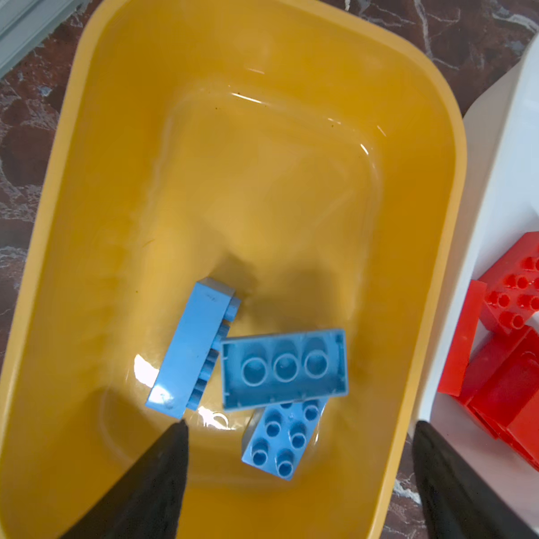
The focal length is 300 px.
1. Tell me whether the long blue lego at pixel (188, 364) is left or right of the blue brick at pixel (287, 367) in the image.
(A) right
(B) left
B
2. To move the blue brick at pixel (287, 367) onto the spot where the yellow tub at pixel (260, 144) is, which way and how far in camera left/right, up/down and forward/back?
(A) left 0.7 inches, then up 4.5 inches, then forward 1.5 inches
(B) left 0.7 inches, then down 4.5 inches, then forward 1.5 inches
A
3. In the wrist camera image, which vertical direction is the long blue lego at pixel (188, 364) from the yellow tub at pixel (260, 144)? Pick down or up.
(A) down
(B) up
A
